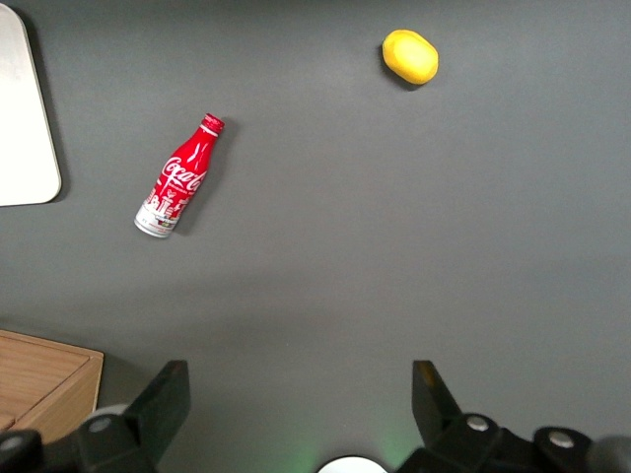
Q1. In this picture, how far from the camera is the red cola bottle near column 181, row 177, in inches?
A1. 20.8 inches

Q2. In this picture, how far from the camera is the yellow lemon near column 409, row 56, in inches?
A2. 19.4 inches

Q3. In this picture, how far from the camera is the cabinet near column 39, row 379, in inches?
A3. 20.9 inches

